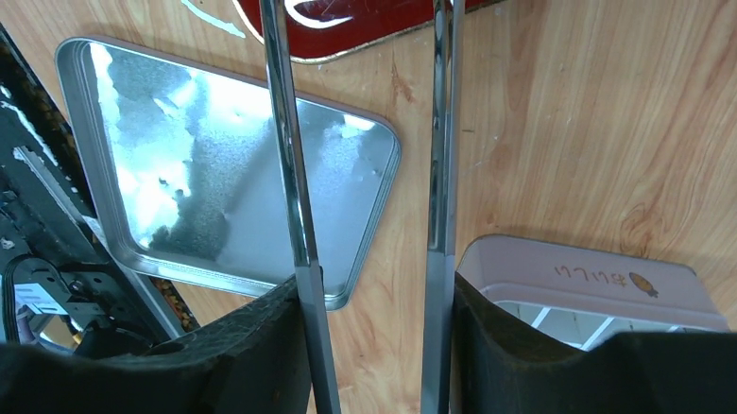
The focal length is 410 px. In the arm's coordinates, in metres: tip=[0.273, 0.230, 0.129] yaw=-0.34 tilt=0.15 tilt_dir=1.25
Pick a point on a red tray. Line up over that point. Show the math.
Red tray: at (334, 27)
Where the gripper would land: (388, 128)
Offset right in the picture ≈ -0.024 m
Offset up in the picture ≈ 0.055 m
Picture right, in the arm's axes = (cos(yaw), sin(yaw)) = (cos(-0.34), sin(-0.34)) = (0.943, -0.333)
Picture up, in the arm's axes = (-sin(yaw), cos(yaw)) = (0.333, 0.943)
Move = offset right × picture right + offset up × picture up = -0.024 × (0.943, -0.333) + 0.055 × (0.333, 0.943) = (-0.004, 0.060) m
Target = tip + move = (0.273, 0.230) + (-0.004, 0.060) = (0.269, 0.290) m
Length of the move = √((-0.004)² + 0.060²) = 0.060 m
Already lined up (within 0.02 m)? 0.060 ≥ 0.02, so no
